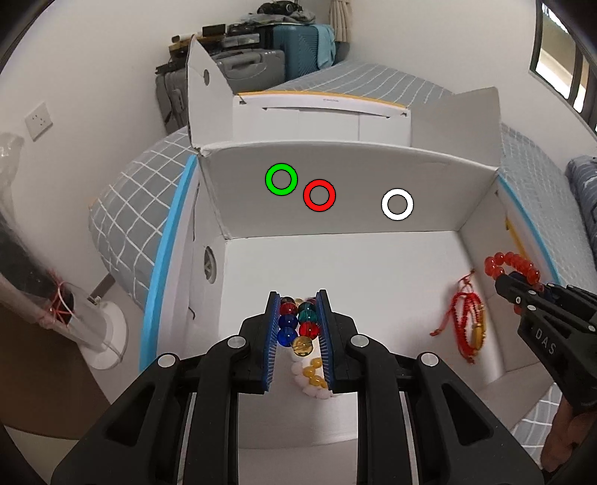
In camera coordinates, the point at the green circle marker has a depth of 197 millimetres.
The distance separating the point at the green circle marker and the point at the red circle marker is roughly 42 millimetres.
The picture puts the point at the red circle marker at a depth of 217 millimetres.
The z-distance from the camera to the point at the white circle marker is 233 millimetres.
